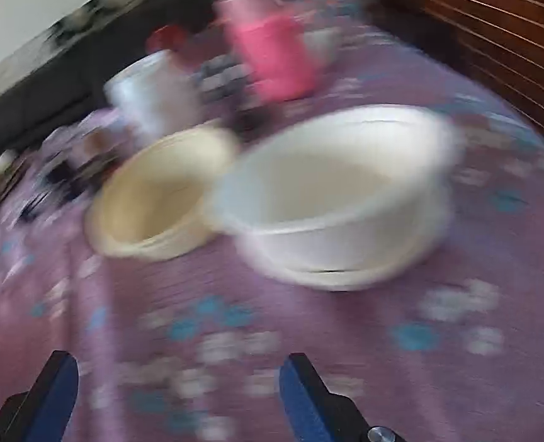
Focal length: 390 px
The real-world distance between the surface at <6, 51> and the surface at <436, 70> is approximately 1.818m.
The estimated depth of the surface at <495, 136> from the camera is 0.293m.
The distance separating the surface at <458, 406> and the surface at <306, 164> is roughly 0.193m.
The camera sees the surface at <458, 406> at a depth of 0.175m.
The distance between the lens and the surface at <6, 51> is 1.380m.
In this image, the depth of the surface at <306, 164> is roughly 0.286m.
